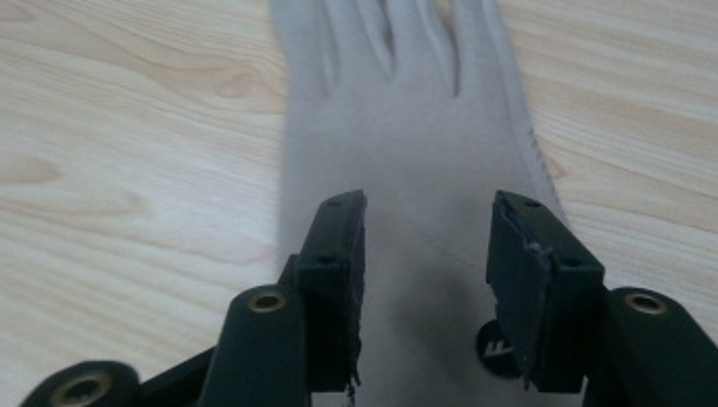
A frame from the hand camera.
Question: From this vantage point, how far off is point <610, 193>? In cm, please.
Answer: 14.6 centimeters

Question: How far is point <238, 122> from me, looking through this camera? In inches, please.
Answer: 6.7 inches

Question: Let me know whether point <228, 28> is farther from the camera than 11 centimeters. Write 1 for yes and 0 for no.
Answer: 1

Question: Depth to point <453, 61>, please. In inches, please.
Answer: 6.6 inches

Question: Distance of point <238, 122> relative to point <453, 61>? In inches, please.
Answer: 3.3 inches

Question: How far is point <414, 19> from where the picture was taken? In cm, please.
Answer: 18.0 centimeters

